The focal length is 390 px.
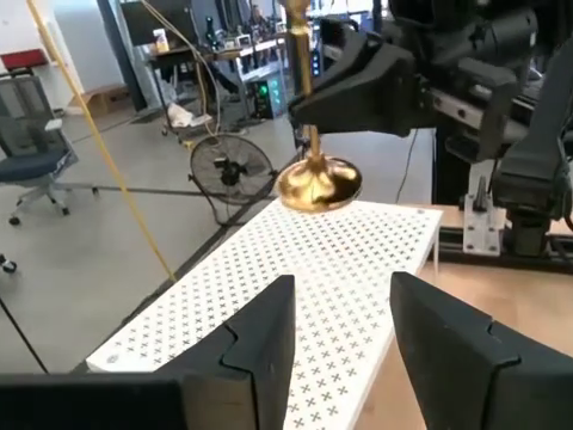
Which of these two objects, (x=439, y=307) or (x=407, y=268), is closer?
(x=439, y=307)

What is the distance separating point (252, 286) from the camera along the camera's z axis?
0.367m

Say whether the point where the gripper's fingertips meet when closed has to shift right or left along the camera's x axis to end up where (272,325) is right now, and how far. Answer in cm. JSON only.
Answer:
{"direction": "left", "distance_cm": 1.8}

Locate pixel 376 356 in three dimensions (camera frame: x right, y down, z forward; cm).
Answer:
(6.4, 10.1, 27.1)

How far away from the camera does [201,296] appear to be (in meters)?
0.365

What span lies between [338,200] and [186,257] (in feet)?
6.990

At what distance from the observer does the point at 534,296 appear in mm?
475

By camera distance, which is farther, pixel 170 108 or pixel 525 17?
pixel 170 108

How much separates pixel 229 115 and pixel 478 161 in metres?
4.497

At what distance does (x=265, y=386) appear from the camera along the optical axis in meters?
0.067

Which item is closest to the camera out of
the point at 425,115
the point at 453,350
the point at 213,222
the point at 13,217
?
the point at 453,350

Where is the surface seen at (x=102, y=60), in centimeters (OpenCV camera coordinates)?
(-270.6, -227.2, 579.1)

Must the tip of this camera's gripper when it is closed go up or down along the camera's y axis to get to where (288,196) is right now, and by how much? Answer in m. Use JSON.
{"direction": "up", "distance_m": 0.034}

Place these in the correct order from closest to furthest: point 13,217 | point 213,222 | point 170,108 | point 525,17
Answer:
point 525,17 → point 213,222 → point 13,217 → point 170,108

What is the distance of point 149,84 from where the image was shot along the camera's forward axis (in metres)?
5.545

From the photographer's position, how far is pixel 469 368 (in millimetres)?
63

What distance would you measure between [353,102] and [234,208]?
2520mm

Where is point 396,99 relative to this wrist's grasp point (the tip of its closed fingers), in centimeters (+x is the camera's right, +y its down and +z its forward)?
(5.6, -9.4, 13.7)

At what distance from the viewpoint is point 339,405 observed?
242mm

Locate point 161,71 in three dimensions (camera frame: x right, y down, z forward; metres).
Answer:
(-1.417, -1.639, 4.473)

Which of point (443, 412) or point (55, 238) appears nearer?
point (443, 412)

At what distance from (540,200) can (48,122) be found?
363.1 cm

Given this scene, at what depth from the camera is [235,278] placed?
0.381 meters

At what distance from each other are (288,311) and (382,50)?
211 millimetres

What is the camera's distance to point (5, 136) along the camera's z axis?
10.326 feet

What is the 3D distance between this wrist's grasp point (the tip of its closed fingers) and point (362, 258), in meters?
0.277

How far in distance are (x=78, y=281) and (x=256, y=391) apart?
8.223 feet
